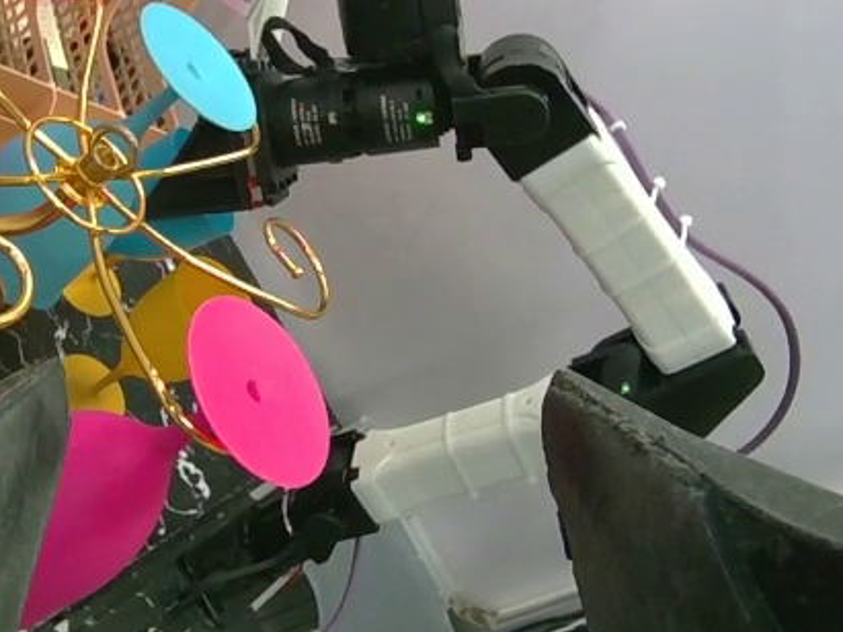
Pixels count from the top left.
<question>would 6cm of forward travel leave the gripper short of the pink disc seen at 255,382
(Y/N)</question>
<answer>Y.</answer>
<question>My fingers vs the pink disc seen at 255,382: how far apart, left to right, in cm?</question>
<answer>About 1.9cm left, I think.</answer>
